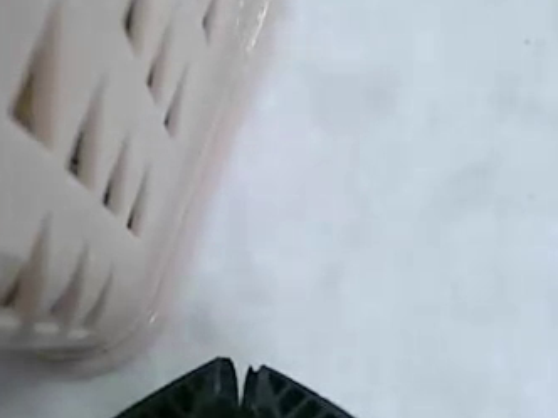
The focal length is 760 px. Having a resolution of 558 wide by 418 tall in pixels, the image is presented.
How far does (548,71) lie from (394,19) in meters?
0.032

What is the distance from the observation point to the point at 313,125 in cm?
14.9

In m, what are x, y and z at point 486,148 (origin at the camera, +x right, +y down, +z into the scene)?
(0.040, -0.012, 0.150)

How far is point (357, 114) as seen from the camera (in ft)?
0.490

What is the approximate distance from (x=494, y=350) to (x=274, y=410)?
0.053 metres

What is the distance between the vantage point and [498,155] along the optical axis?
0.490 feet

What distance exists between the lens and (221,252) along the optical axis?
0.470ft

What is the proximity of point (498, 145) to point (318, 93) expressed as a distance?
0.036 m

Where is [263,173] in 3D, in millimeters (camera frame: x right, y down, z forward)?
(-3, -7, 146)

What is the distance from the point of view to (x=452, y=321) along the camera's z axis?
143mm

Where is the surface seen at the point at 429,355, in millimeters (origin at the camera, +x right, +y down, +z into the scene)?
(28, 28, 142)

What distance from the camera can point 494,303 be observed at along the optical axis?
5.67 inches

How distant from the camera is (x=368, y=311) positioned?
0.467ft

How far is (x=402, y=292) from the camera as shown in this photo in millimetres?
143

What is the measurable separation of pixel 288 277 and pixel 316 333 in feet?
0.039

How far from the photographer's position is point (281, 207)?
0.145 metres

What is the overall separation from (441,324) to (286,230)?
0.034m
